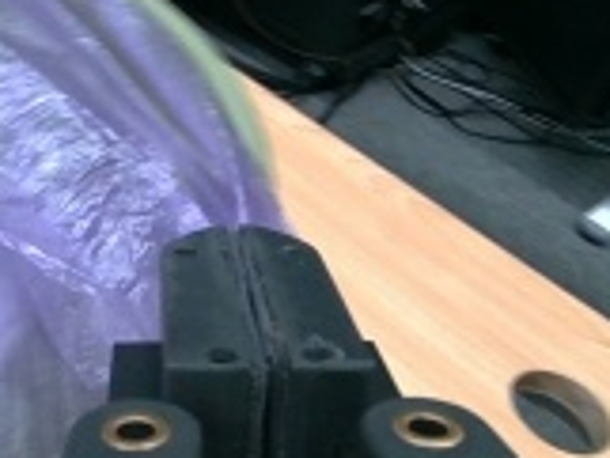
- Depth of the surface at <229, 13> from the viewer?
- 1.76 m
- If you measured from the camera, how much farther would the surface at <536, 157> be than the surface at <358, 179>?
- 1.41 m
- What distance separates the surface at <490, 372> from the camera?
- 0.43 m
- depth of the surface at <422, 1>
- 2.04 m
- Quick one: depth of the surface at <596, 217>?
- 1.75 m
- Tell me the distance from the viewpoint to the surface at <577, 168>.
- 1.94 m
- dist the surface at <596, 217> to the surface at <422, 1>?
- 0.66 m
